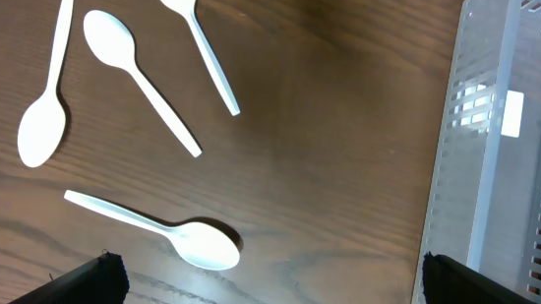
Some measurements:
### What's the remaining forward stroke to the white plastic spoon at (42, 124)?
7.7 in more.

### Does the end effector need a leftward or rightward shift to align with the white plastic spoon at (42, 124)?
That's left.

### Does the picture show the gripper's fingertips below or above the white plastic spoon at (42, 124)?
In the picture, the gripper's fingertips are below the white plastic spoon at (42, 124).

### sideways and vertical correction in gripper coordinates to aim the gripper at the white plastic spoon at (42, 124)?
The gripper should go 8.0 in to the left and 1.0 in down.

